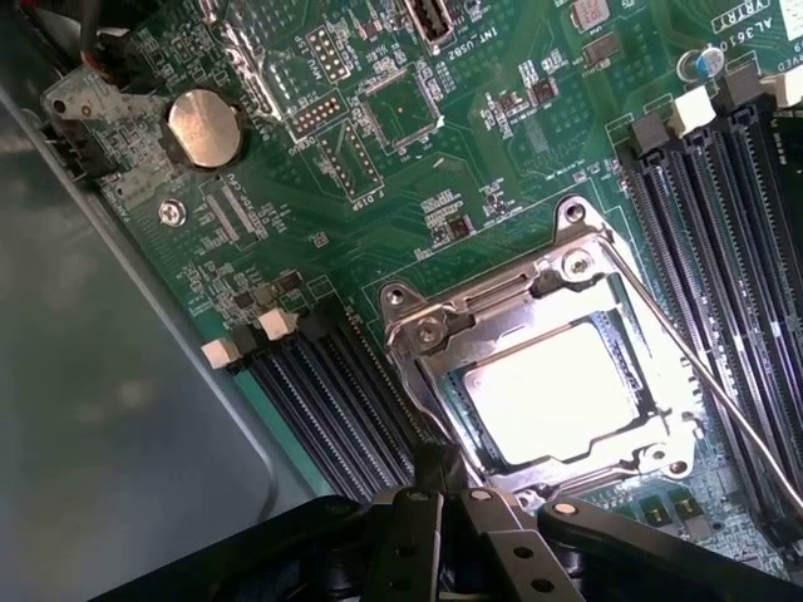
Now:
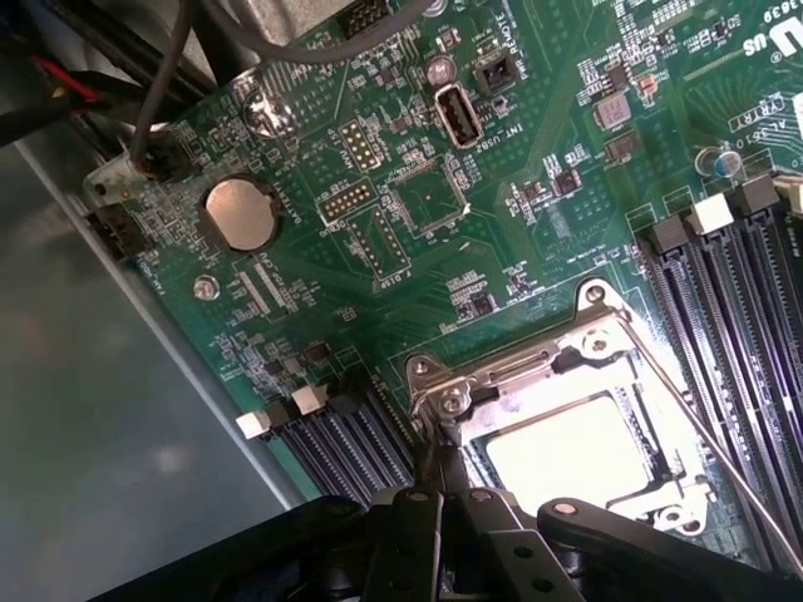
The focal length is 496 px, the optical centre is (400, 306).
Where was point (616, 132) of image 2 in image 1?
[594, 34]
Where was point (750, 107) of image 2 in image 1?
[734, 4]
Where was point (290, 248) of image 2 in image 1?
[258, 168]
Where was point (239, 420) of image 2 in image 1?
[204, 348]
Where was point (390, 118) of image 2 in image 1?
[360, 23]
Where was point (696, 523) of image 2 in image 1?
[683, 464]
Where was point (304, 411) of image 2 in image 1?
[272, 337]
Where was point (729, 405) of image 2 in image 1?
[716, 334]
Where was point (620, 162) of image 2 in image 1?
[599, 68]
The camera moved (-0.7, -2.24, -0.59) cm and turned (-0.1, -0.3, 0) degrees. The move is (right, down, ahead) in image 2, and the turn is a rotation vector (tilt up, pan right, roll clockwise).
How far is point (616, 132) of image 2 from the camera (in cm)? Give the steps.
Match in image 1: (594, 34)
Lens distortion: small
Without the rotation = (594, 34) rotated by (0.1, 0.3, 0) degrees = (597, 32)
Disparity in y = 32 - 132 = -100 px
Pixels from centre = 32 - 306 = -274 px
Depth = (focal length · move down - pixels from centre · move ahead) / disparity = (496 · (-2.24) - (-274) · (-0.59)) / (-100) = (-1111.04 - 161.66) / (-100) = -1272.7 / (-100) = 12.7 cm
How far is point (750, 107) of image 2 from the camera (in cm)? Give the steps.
Match in image 1: (734, 4)
Lens distortion: small
Without the rotation = (734, 4) rotated by (0.1, 0.3, 0) degrees = (738, 2)
Disparity in y = 2 - 107 = -105 px
Pixels from centre = 2 - 306 = -304 px
Depth = (focal length · move down - pixels from centre · move ahead) / disparity = (496 · (-2.24) - (-304) · (-0.59)) / (-105) = (-1111.04 - 179.36) / (-105) = -1290.4 / (-105) = 12.3 cm
